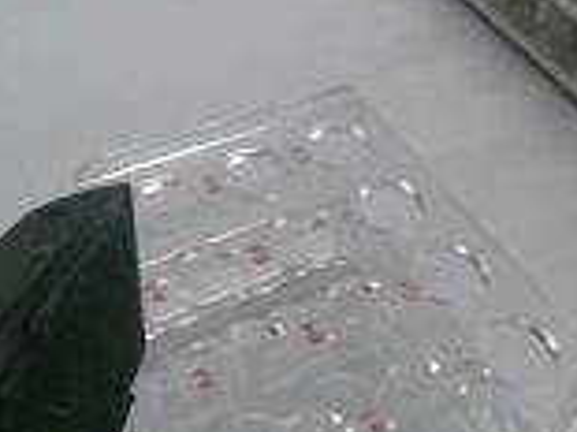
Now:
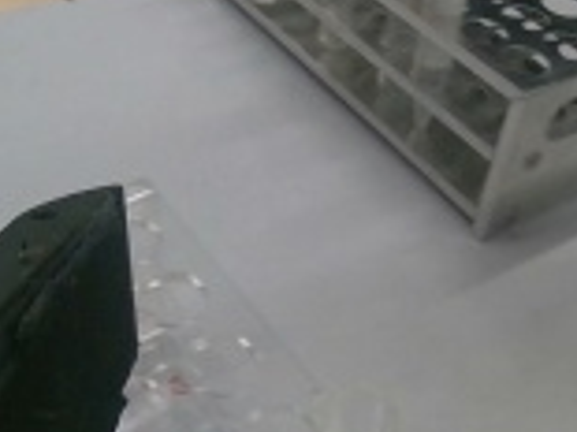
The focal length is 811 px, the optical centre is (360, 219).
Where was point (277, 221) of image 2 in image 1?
[442, 151]
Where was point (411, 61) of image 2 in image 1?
out of view
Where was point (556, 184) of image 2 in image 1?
out of view
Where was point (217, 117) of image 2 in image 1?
[376, 44]
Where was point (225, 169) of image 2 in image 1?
[387, 96]
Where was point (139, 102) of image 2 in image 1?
[297, 25]
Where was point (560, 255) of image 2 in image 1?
out of view
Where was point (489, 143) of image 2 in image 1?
out of view
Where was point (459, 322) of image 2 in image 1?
out of view
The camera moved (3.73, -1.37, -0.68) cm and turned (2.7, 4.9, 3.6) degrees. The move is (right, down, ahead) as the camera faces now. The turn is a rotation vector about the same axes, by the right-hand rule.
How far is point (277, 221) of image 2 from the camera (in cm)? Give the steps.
Match in image 1: (442, 151)
Lens distortion: small
Without the rotation = (442, 151) rotated by (-2.7, -4.9, -3.6) degrees = (369, 187)
Parallax in x = 369 - 277 = 92 px
Pixels from centre = 369 - 360 = 9 px
Depth = (focal length * move right - pixels from centre * move ahead) / parallax = (811 * 3.73 - 9 * (-0.68)) / 92 = (3025.03 - (-6.12)) / 92 = 3031.15 / 92 = 32.9 cm
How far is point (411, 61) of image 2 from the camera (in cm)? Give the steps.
Match in image 1: out of view, so can't triangulate
Depth ≈ 34.9 cm
